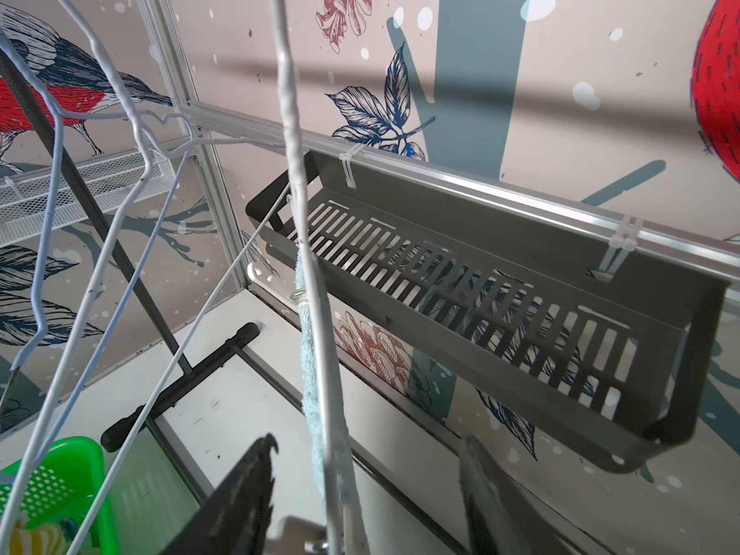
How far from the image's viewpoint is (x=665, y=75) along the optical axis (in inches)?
8.64

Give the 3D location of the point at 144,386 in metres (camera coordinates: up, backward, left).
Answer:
(-0.205, -0.622, 0.456)

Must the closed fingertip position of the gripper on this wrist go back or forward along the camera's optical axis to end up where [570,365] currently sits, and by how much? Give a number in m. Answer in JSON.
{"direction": "forward", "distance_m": 0.156}

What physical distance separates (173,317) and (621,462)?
0.885m

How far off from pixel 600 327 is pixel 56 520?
2.414 ft

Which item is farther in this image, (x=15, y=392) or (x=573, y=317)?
(x=15, y=392)

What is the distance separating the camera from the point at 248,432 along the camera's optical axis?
0.553 meters

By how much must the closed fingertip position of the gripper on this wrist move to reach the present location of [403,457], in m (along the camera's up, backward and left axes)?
(-0.228, -0.424, -0.057)

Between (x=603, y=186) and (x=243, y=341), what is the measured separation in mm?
672

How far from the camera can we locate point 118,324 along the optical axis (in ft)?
2.282

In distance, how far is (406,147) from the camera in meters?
0.381

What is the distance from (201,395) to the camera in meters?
0.607

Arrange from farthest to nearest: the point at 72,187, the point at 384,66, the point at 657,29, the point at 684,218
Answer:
the point at 72,187 > the point at 384,66 > the point at 684,218 > the point at 657,29

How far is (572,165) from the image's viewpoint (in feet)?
0.917

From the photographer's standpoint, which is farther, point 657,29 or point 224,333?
point 224,333

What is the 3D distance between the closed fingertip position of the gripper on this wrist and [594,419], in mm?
152

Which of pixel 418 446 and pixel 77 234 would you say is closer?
pixel 418 446

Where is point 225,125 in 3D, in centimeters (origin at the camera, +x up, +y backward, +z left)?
(24.5, -53.1, 25.1)

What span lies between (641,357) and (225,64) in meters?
0.658

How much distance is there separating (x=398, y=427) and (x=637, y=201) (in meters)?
0.460

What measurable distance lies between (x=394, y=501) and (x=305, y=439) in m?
0.174

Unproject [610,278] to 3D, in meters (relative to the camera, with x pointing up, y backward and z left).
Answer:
(-0.001, -0.248, -0.189)

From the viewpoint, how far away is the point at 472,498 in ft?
0.231

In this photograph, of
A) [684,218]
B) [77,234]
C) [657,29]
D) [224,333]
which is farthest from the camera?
[224,333]

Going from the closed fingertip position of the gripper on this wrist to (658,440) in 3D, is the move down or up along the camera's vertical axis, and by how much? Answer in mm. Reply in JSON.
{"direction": "down", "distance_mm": 31}

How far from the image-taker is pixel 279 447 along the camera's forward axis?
532 mm

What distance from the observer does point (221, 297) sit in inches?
34.24
